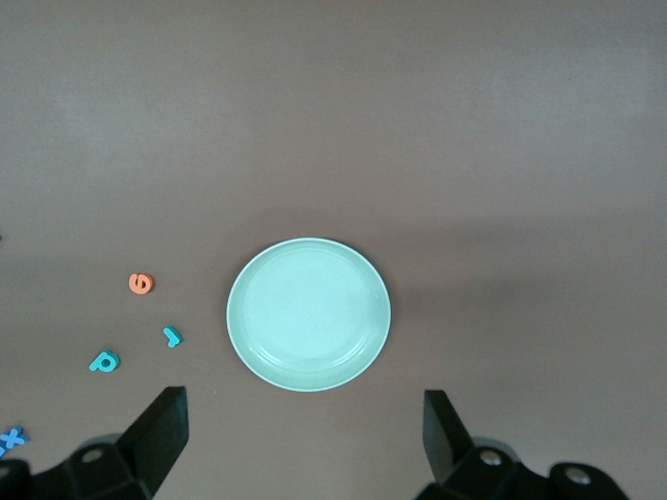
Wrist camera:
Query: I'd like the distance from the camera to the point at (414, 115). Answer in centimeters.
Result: 46.7 cm
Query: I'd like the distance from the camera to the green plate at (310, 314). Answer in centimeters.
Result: 51.0 cm
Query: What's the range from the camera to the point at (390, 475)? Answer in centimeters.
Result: 57.4 cm
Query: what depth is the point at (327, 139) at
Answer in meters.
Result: 0.467 m
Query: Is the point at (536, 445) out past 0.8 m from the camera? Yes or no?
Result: no
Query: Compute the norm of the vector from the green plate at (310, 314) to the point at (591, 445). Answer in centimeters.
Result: 45.8 cm
